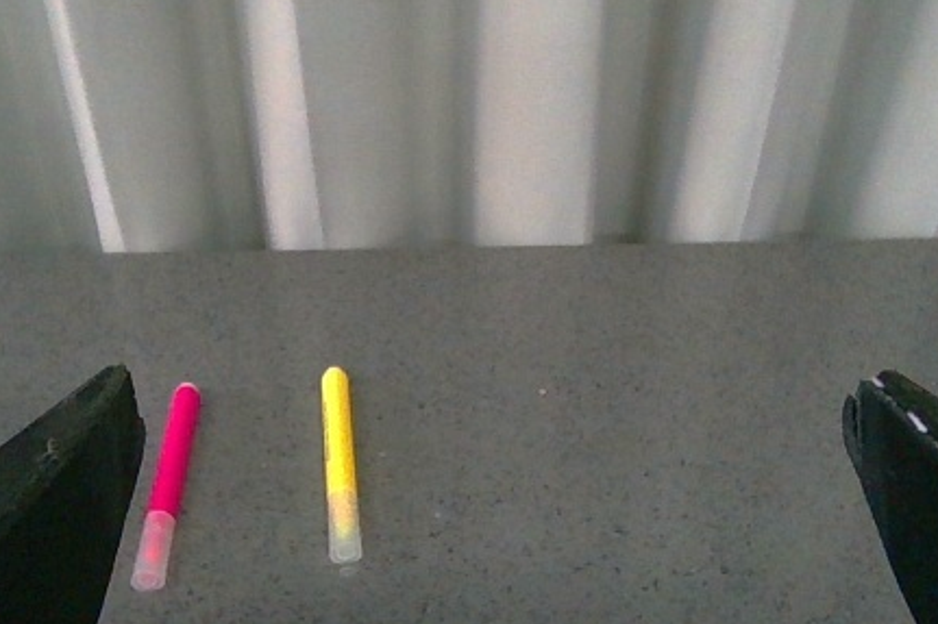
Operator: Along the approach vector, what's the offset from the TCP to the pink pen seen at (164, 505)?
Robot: 8.8 in.
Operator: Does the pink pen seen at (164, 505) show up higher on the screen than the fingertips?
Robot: No.
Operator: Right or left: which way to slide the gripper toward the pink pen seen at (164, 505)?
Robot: Left.
